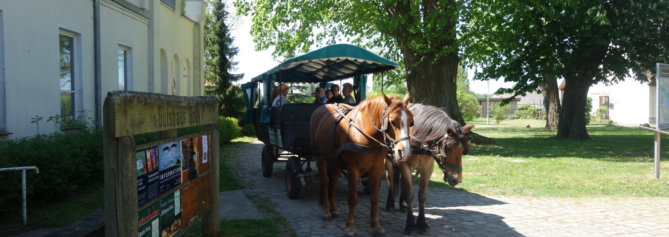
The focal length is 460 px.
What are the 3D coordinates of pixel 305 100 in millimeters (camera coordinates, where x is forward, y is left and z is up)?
(14258, 893, 574)

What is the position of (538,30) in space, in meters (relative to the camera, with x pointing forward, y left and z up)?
(17.91, -7.95, 3.44)

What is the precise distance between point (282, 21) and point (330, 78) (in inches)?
348

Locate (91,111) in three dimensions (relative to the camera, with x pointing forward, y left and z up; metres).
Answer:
(8.39, 4.45, 0.13)

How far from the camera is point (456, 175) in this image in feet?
17.7

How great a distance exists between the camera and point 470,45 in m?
16.5

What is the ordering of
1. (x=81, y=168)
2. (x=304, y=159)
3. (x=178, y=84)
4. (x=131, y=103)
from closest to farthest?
(x=131, y=103) → (x=81, y=168) → (x=304, y=159) → (x=178, y=84)

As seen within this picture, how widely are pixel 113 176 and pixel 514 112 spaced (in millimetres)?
58247

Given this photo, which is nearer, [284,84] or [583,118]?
[284,84]

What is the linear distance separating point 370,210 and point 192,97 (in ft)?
8.41

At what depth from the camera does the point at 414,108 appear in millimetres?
6141

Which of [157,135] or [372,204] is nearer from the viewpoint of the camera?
[157,135]

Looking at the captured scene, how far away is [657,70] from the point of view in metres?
9.21

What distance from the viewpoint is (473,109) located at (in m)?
42.6

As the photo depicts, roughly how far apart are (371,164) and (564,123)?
17.5 metres

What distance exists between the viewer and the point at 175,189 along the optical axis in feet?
12.7

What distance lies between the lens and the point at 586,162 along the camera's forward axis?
1241cm

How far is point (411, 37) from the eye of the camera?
1625 cm

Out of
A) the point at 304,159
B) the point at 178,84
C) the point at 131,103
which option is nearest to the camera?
the point at 131,103

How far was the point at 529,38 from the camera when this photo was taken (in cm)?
1789

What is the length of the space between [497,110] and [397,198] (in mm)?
39030

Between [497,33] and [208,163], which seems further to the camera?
[497,33]

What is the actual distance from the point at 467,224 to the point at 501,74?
13874 millimetres
